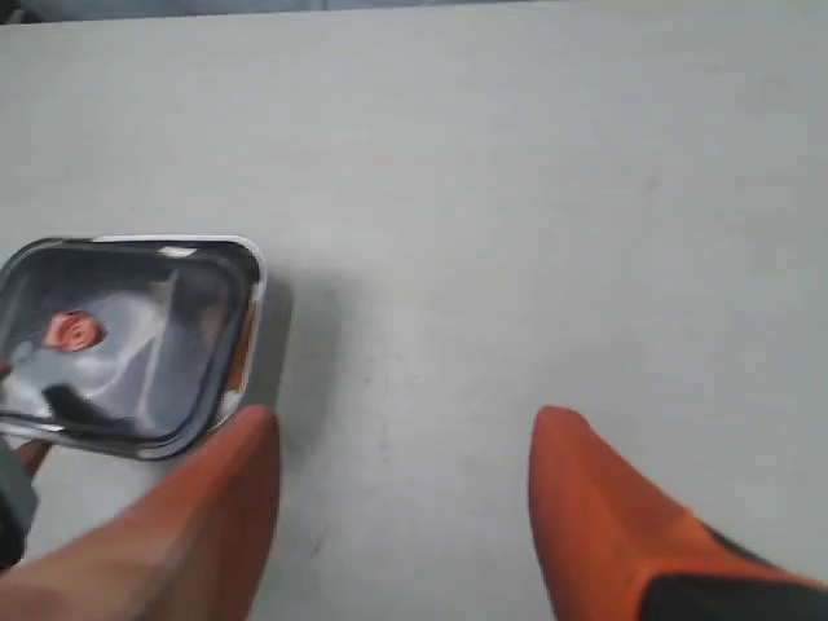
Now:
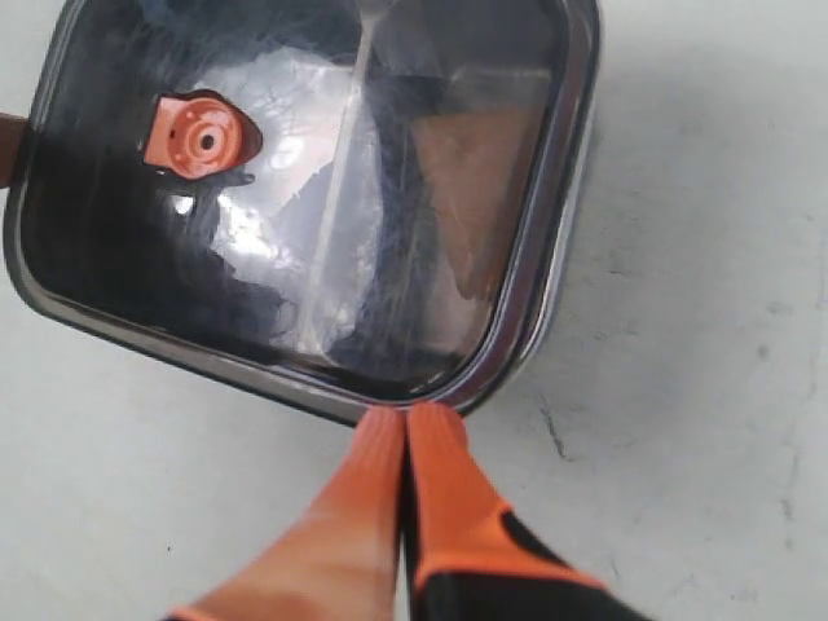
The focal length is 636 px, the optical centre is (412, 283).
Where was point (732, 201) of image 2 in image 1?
[343, 322]
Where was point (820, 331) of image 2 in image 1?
[378, 371]
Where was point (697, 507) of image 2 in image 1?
[338, 460]
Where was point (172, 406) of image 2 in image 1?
[62, 489]
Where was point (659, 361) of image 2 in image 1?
[319, 398]
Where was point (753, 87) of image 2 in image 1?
[347, 274]
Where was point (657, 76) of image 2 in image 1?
[311, 273]
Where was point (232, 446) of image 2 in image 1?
[102, 503]
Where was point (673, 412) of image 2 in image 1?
[326, 419]
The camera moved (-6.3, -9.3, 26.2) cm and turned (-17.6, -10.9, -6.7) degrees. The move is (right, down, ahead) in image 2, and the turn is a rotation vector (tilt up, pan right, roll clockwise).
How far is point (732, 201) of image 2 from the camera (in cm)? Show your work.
Same point in image 1: (343, 322)
Lens distortion: small
Corrected for the turn = (343, 322) rotated by (17.6, 10.9, 6.7) degrees = (472, 122)
Shift in x = 472 - 732 = -260 px
Pixels from centre = 472 - 412 = 60 px
Depth = (focal length × move right - pixels from centre × move ahead) / shift = (636 × (-6.3) - 60 × 26.2) / (-260) = (-4006.8 - 1572) / (-260) = -5578.8 / (-260) = 21.5 cm
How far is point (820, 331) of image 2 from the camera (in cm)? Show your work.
Same point in image 1: (378, 371)
Lens distortion: small
Corrected for the turn = (378, 371) rotated by (17.6, 10.9, 6.7) degrees = (502, 176)
Shift in x = 502 - 820 = -318 px
Pixels from centre = 502 - 412 = 90 px
Depth = (focal length × move right - pixels from centre × move ahead) / shift = (636 × (-6.3) - 90 × 26.2) / (-318) = (-4006.8 - 2358) / (-318) = -6364.8 / (-318) = 20.0 cm
